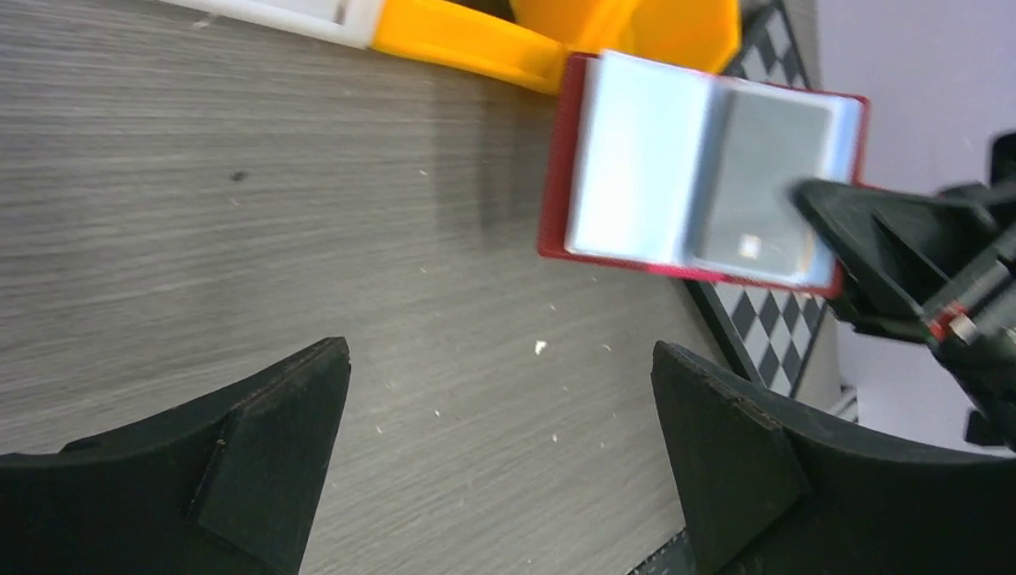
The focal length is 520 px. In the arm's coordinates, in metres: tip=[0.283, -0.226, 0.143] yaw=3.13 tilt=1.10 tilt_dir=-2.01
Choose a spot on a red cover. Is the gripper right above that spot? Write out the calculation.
Red cover: pixel (573, 83)
Spot straight below the gripper: (329, 342)
Offset right in the picture ≈ 0.091 m
Offset up in the picture ≈ 0.129 m
Picture right, in the arm's axes = (cos(yaw), sin(yaw)) = (cos(3.13), sin(3.13)) = (-1.000, 0.012)
Picture up, in the arm's axes = (-sin(yaw), cos(yaw)) = (-0.012, -1.000)
Move = offset right × picture right + offset up × picture up = 0.091 × (-1.000, 0.012) + 0.129 × (-0.012, -1.000) = (-0.093, -0.128) m
New position = tip + move = (0.283, -0.226) + (-0.093, -0.128) = (0.190, -0.354) m
Length of the move = √((-0.093)² + (-0.128)²) = 0.158 m
Lined up (within 0.02 m)? 0.158 ≥ 0.02, so no
